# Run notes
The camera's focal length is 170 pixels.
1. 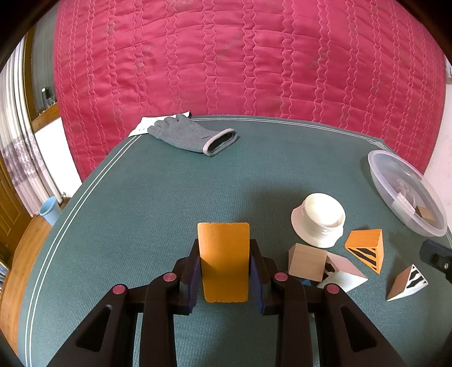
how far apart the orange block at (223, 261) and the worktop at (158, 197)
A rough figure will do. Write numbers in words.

fourteen centimetres

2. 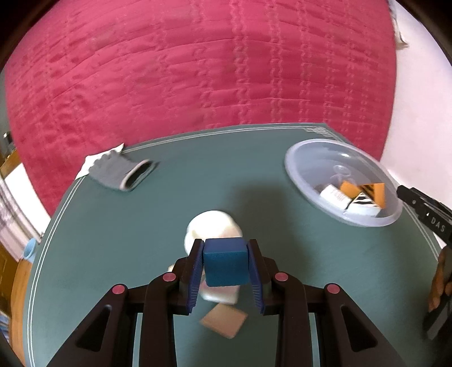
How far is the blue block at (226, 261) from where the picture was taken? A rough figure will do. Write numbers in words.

ten centimetres

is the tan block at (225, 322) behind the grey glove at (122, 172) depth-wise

no

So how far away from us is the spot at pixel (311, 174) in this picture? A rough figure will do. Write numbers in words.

twenty-eight centimetres

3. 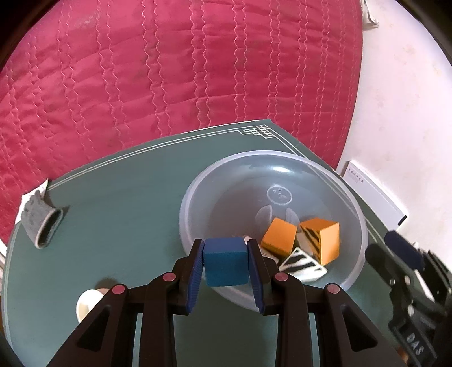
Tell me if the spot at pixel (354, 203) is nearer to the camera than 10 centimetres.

no

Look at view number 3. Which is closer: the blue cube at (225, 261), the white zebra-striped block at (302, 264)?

the blue cube

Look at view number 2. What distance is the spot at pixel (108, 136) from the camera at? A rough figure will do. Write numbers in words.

forty centimetres

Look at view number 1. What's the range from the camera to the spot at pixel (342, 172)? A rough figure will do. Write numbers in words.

twenty-four centimetres

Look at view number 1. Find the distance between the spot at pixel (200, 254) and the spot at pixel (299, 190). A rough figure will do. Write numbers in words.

seventeen centimetres

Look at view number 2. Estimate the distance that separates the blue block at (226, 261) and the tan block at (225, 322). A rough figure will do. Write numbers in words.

seven centimetres

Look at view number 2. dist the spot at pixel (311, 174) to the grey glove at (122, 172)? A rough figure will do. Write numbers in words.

thirty-six centimetres

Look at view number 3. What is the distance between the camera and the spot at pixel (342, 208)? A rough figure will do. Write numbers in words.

twenty centimetres

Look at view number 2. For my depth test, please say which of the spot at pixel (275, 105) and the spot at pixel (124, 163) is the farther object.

the spot at pixel (275, 105)

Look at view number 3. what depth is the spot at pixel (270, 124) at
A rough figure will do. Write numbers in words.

forty-one centimetres

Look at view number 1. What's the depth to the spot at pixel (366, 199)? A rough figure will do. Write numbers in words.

twenty centimetres

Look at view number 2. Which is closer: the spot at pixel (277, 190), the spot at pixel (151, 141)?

the spot at pixel (277, 190)

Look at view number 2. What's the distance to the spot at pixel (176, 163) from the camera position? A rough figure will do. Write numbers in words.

thirty-three centimetres

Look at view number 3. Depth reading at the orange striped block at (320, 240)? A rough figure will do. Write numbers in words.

fifteen centimetres

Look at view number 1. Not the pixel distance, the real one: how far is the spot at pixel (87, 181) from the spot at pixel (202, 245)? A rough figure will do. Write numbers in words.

twenty-eight centimetres

